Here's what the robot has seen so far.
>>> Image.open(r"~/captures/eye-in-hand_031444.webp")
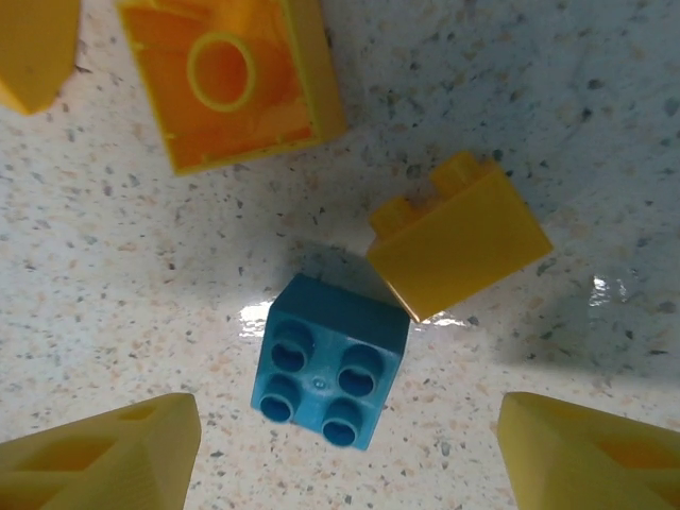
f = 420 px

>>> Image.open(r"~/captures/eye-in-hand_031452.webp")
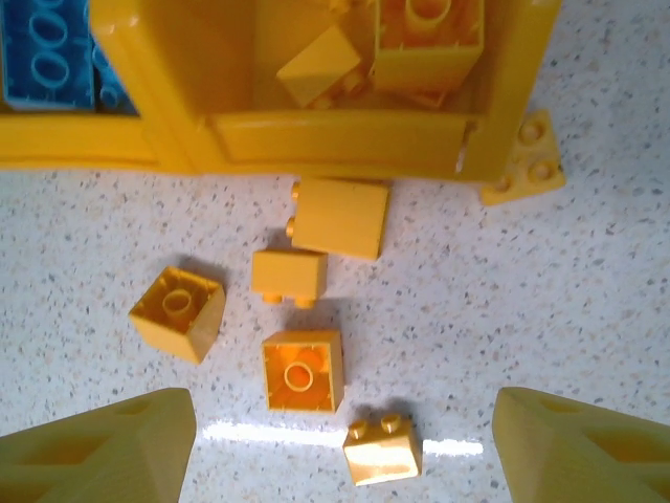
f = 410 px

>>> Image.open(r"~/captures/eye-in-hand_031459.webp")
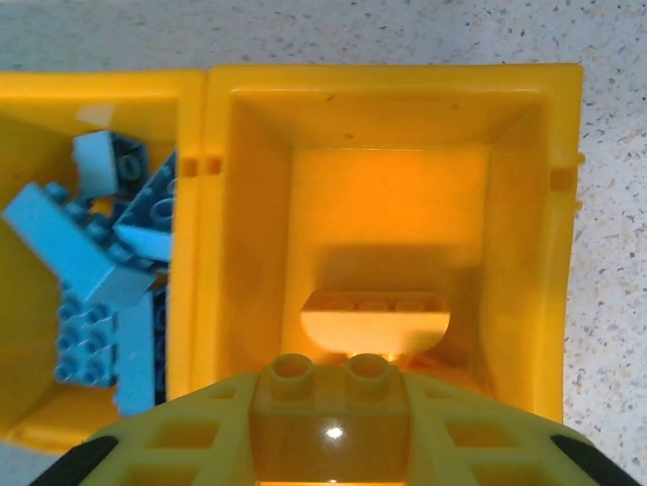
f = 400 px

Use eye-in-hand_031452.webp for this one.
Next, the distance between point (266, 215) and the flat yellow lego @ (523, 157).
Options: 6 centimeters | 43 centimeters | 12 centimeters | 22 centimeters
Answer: 12 centimeters
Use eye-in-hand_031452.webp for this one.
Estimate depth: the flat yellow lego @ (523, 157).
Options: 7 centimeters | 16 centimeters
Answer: 16 centimeters
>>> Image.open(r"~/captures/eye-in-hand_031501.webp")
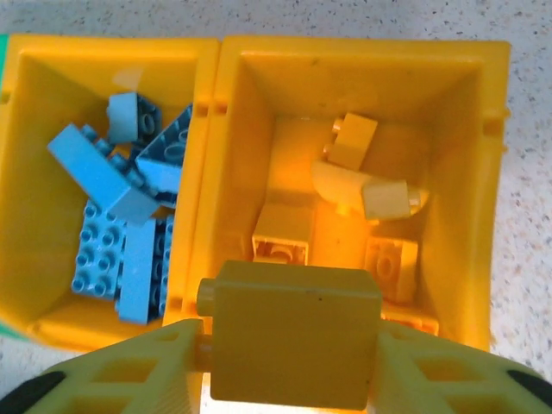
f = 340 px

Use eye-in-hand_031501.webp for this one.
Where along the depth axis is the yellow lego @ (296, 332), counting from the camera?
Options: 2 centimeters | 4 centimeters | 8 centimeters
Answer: 8 centimeters
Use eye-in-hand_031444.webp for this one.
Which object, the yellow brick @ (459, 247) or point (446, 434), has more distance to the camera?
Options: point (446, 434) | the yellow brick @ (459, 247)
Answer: point (446, 434)
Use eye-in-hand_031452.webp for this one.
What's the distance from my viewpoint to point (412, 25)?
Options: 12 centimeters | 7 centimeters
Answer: 12 centimeters
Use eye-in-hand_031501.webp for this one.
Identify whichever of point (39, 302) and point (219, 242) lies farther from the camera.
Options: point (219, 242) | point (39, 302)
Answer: point (39, 302)
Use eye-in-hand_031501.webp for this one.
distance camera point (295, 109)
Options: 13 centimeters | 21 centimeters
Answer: 21 centimeters
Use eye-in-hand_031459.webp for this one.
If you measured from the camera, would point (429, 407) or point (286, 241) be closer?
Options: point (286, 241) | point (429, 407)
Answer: point (429, 407)
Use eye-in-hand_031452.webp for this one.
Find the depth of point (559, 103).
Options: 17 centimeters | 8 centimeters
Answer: 17 centimeters
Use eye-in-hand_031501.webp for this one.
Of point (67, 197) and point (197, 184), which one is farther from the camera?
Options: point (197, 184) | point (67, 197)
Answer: point (67, 197)
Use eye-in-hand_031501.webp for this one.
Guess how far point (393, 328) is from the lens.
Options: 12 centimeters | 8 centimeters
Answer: 8 centimeters
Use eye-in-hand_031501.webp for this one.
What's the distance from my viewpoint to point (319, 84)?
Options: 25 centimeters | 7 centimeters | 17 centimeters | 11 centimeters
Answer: 17 centimeters
